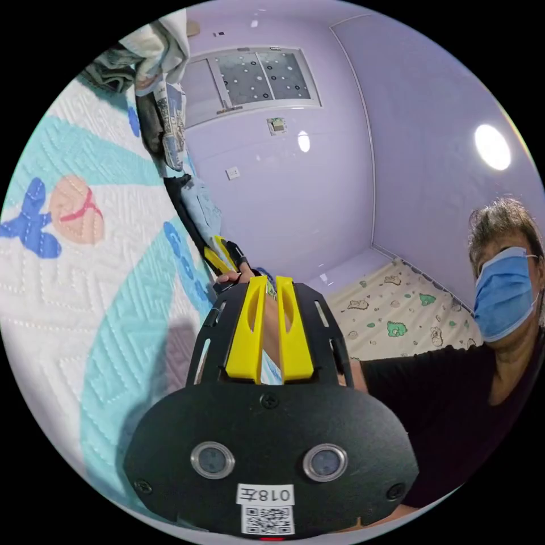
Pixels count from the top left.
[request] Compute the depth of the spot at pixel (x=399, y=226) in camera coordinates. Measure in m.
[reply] From where the picture was taken, the spot at pixel (x=399, y=226) is about 2.18 m away.
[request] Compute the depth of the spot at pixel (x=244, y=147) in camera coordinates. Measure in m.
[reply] From where the picture was taken, the spot at pixel (x=244, y=147) is about 1.34 m away.
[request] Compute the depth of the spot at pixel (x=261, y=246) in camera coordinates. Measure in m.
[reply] From where the picture was taken, the spot at pixel (x=261, y=246) is about 2.07 m away.
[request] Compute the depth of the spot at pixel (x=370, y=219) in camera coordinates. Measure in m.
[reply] From where the picture was taken, the spot at pixel (x=370, y=219) is about 2.62 m away.
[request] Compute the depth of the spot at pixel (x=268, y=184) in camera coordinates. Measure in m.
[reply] From where the picture was taken, the spot at pixel (x=268, y=184) is about 1.66 m away.
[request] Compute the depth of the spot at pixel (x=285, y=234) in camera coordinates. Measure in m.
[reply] From where the picture was taken, the spot at pixel (x=285, y=234) is about 2.11 m away.
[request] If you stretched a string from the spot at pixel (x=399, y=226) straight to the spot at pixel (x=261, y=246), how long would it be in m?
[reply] Measured in 3D, the distance from the spot at pixel (x=399, y=226) to the spot at pixel (x=261, y=246) is 2.39 m.
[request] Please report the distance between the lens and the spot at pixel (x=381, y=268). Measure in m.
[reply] In this image, the depth of the spot at pixel (x=381, y=268) is roughly 2.39 m.
